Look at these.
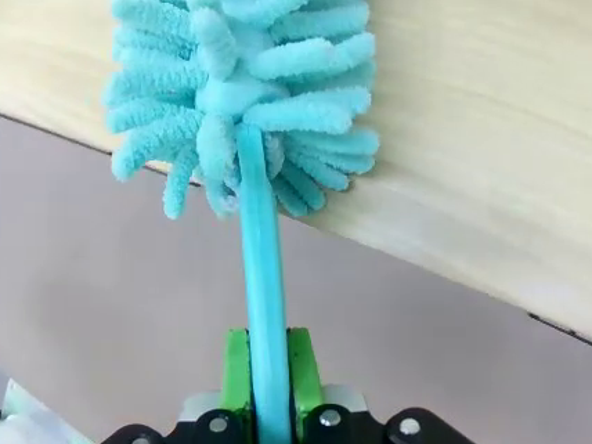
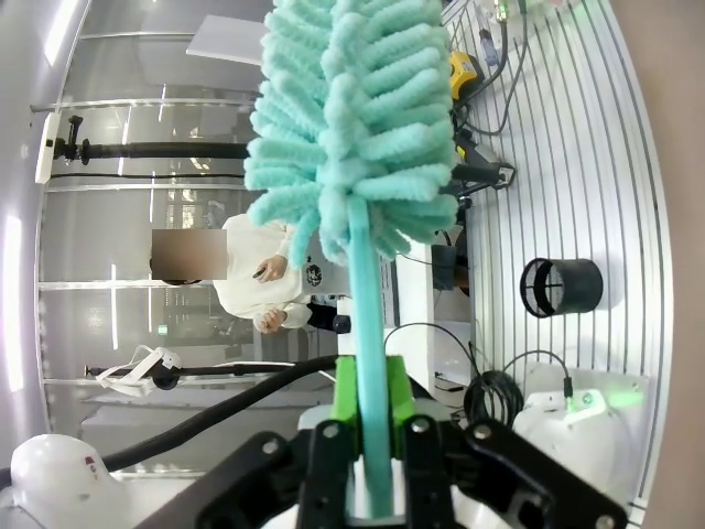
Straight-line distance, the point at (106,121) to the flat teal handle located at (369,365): 108.2 inches.
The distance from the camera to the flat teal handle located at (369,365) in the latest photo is 4.8 inches.
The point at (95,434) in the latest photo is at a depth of 79.9 inches.
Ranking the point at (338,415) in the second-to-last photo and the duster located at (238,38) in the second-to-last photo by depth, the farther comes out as the duster located at (238,38) in the second-to-last photo.
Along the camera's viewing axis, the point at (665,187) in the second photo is 10.6 inches out.
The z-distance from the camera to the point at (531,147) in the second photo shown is 23.9 inches.
